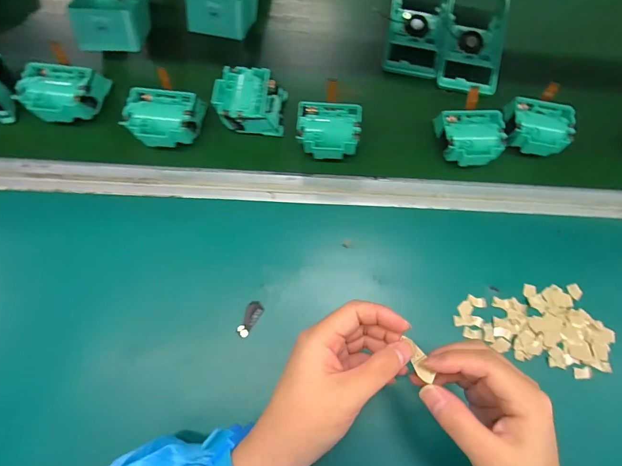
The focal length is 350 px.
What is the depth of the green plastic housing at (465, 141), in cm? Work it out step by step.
Endpoints: (435, 135), (506, 135)
Physical size: about 9.0 cm
Size in pixels = 506 - 435 = 71 px
Distance from the camera = focal length * physical size / size in pixels = 350 * 9.0 / 71 = 44.4 cm
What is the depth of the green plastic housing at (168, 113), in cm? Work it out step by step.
Endpoints: (121, 113), (205, 113)
Physical size: about 10.3 cm
Size in pixels = 205 - 121 = 84 px
Distance from the camera = focal length * physical size / size in pixels = 350 * 10.3 / 84 = 42.9 cm
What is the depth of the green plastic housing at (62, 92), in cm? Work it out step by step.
Endpoints: (15, 85), (107, 95)
Physical size: about 11.4 cm
Size in pixels = sqrt((107 - 15)^2 + (95 - 85)^2) = 93 px
Distance from the camera = focal length * physical size / size in pixels = 350 * 11.4 / 93 = 42.9 cm
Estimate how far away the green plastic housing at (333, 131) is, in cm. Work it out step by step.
Endpoints: (296, 129), (361, 129)
Physical size: about 8.2 cm
Size in pixels = 361 - 296 = 65 px
Distance from the camera = focal length * physical size / size in pixels = 350 * 8.2 / 65 = 44.2 cm
